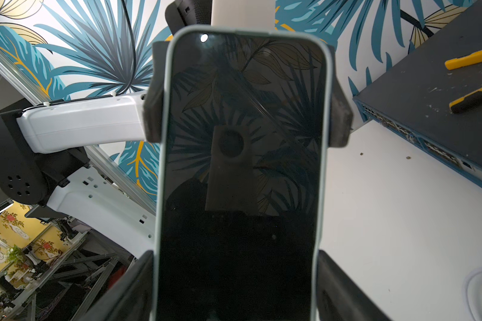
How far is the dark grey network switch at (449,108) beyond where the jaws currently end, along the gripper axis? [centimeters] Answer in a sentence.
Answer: The dark grey network switch at (449,108) is 23.4 cm ahead.
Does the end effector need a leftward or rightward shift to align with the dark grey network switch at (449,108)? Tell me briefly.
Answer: My answer: right.
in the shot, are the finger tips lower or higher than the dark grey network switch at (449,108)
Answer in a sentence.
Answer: In the shot, the finger tips appear lower than the dark grey network switch at (449,108).
